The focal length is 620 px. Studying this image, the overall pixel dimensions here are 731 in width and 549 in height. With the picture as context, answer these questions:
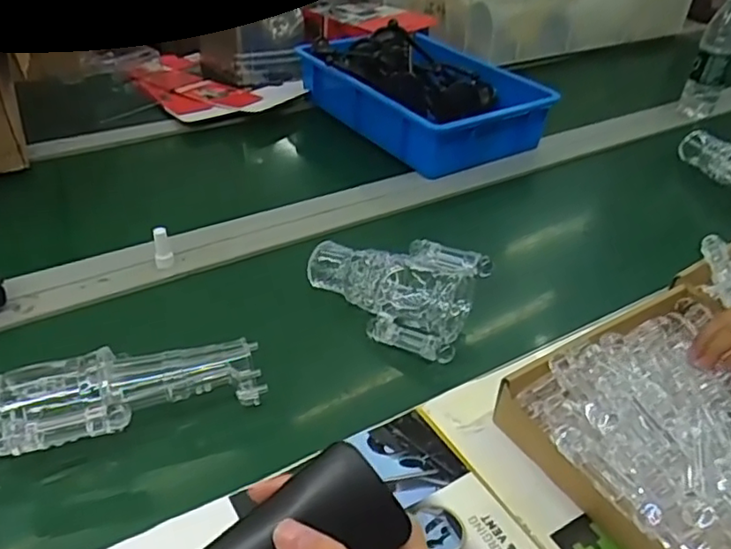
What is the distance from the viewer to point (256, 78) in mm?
1193

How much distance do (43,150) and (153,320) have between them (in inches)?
16.82

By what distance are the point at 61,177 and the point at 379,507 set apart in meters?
0.852

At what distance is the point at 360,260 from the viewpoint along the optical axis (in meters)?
0.680

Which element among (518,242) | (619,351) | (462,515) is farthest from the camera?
(518,242)

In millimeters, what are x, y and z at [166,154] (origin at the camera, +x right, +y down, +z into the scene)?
(-336, -201, 1043)

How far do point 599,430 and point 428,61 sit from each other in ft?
2.494

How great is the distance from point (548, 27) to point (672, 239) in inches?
23.53

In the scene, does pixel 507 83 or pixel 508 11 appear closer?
pixel 507 83

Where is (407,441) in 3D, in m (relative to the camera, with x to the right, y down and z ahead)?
(0.037, 0.147, 0.545)

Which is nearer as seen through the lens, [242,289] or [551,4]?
[242,289]

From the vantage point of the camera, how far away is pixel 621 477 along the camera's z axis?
456mm

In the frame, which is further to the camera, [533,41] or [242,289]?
[533,41]

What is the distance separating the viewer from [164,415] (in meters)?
0.560

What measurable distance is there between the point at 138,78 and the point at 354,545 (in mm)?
1042

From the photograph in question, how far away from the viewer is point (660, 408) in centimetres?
50.2

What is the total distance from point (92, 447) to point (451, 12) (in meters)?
1.220

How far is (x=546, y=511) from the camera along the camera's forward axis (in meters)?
0.497

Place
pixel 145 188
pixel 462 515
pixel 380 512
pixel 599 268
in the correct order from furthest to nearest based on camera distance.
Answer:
pixel 599 268 > pixel 145 188 > pixel 462 515 > pixel 380 512

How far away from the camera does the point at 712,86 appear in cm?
117.9

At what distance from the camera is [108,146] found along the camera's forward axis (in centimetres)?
98.6

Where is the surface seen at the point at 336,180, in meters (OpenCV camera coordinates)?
(-0.052, -0.168, 1.109)

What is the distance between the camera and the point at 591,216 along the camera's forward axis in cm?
137.7
